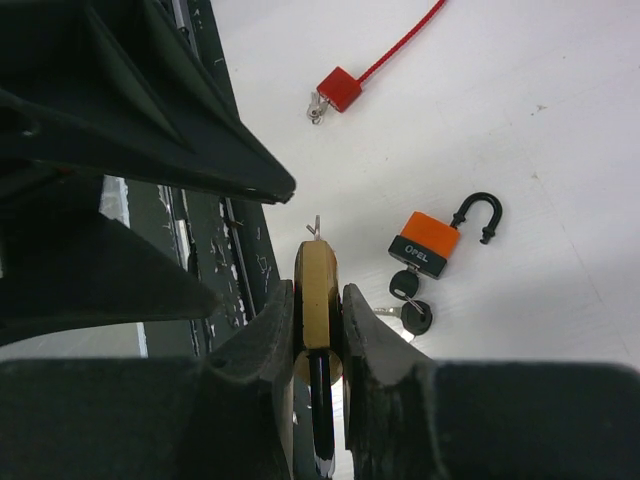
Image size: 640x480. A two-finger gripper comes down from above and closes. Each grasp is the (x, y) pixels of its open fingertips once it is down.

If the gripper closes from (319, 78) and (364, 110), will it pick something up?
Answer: Yes

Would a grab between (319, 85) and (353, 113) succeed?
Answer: Yes

